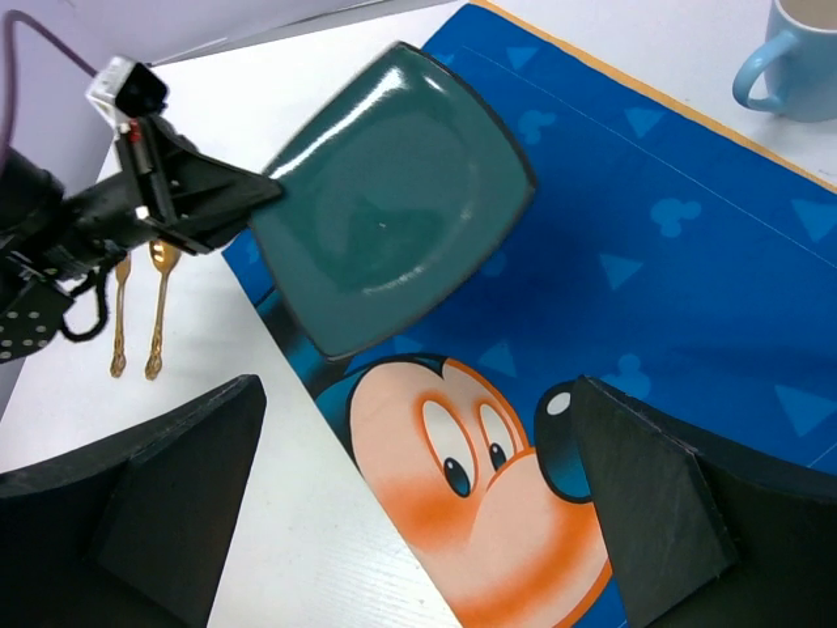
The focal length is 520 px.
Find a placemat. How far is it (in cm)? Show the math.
Pixel: (667, 268)
Endpoints: (348, 453), (766, 158)
Size in pixels = sqrt((766 - 348)**2 + (453 - 158)**2) = 512 px
True size ~ 41.2 cm
Distance = focal length * true size / size in pixels = 520 * 41.2 / 512 = 41.8 cm
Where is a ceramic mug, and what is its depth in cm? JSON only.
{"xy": [798, 58], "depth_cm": 32.8}
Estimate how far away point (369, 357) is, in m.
0.483
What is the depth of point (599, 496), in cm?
12.4
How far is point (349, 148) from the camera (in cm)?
36.8
